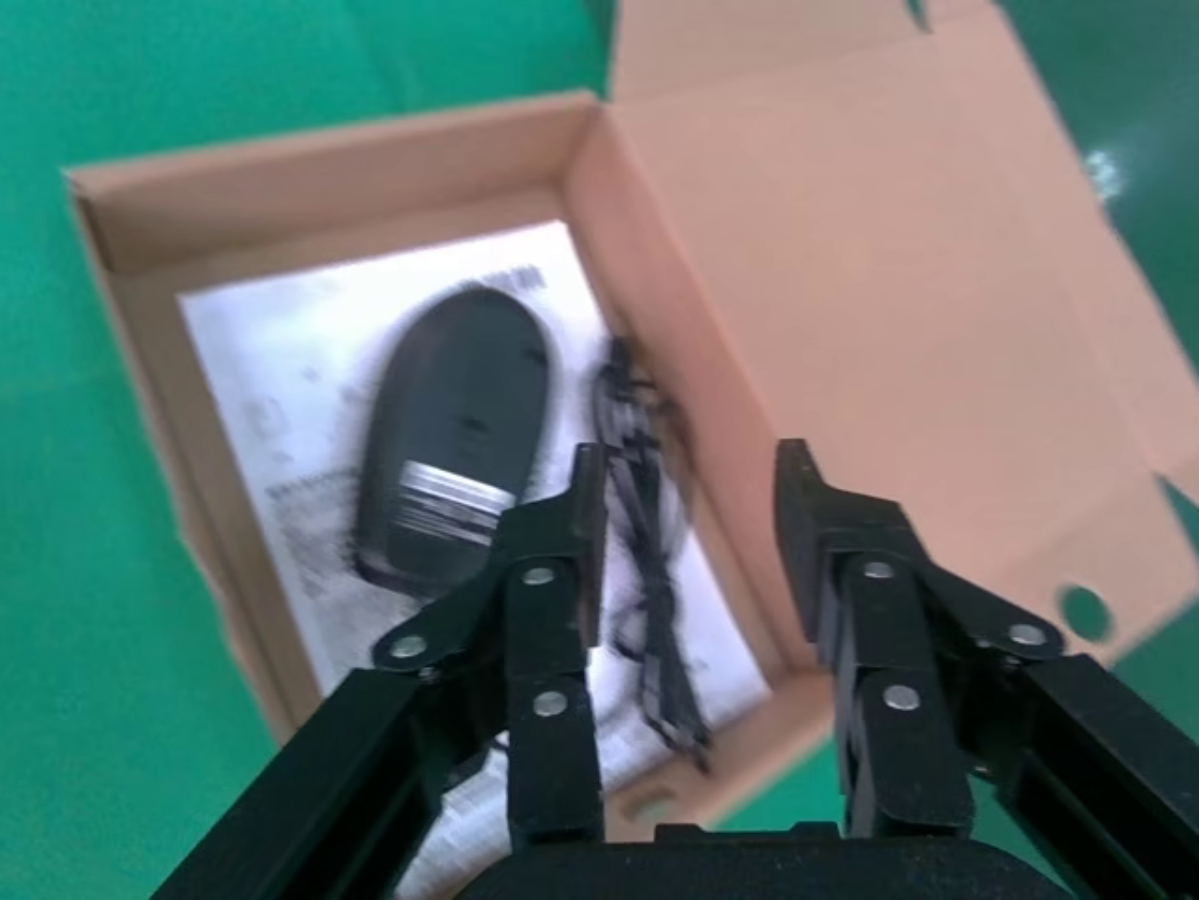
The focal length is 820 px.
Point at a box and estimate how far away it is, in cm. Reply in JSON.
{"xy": [873, 289], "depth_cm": 31.8}
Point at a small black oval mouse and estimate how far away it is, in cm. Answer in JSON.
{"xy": [420, 525], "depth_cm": 21.9}
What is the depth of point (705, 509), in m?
0.322
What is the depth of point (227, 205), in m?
0.259
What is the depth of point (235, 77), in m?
0.302
